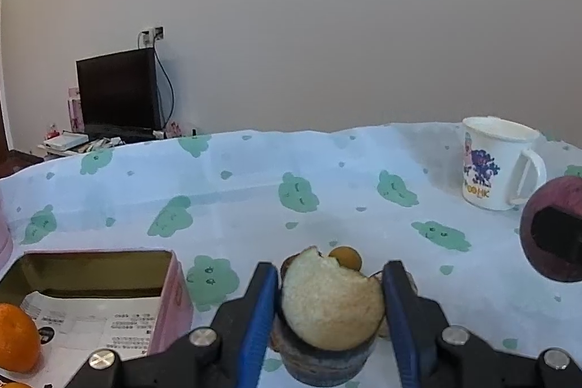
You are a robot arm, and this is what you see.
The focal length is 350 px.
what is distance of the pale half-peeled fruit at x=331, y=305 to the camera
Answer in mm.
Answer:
103
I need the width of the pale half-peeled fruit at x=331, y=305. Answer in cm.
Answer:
3.5
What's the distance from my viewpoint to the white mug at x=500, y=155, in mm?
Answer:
351
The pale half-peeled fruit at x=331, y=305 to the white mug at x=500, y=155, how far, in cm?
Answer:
32.0
